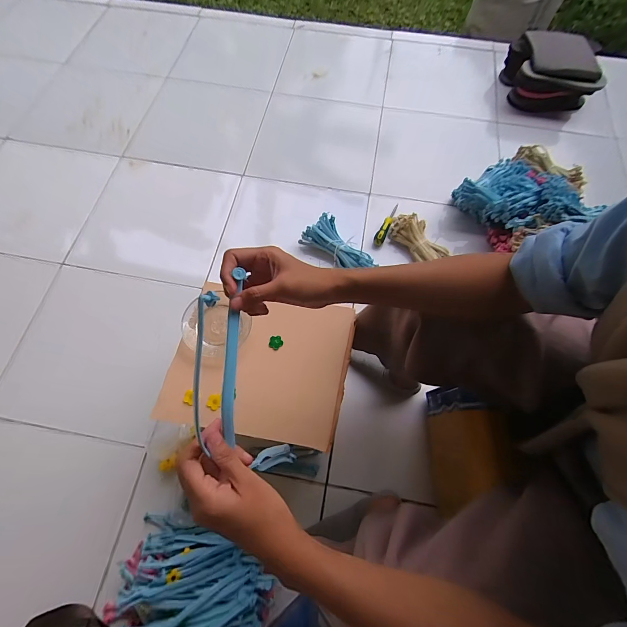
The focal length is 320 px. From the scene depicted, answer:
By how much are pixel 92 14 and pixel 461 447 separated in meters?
2.04

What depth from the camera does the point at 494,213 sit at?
2.618 feet

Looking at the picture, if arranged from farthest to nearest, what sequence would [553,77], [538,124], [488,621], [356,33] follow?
[356,33] → [538,124] → [553,77] → [488,621]

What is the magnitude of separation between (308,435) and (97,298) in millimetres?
653

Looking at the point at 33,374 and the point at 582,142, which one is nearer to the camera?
the point at 33,374

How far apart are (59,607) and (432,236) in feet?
4.01

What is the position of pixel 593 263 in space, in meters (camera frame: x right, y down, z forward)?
(0.219, -0.039, 0.249)

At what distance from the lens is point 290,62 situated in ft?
3.97

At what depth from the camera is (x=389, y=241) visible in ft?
2.88

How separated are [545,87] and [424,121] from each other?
357mm

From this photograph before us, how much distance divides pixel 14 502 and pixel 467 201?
1.24 m

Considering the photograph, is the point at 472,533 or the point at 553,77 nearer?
the point at 472,533

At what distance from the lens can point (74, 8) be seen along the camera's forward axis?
130.8 cm

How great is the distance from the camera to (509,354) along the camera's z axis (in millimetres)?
388

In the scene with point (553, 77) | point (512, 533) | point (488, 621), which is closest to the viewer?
point (488, 621)

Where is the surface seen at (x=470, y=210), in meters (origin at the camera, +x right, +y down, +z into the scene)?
(0.419, -0.274, 0.850)

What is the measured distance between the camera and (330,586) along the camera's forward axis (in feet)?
0.81

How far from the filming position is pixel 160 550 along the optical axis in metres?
0.58

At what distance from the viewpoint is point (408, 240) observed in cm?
83.4

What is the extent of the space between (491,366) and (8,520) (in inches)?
37.42

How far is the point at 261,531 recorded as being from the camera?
0.25 m

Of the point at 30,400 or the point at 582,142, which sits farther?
the point at 582,142

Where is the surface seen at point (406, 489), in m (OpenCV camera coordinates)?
(0.194, 0.370, 0.668)
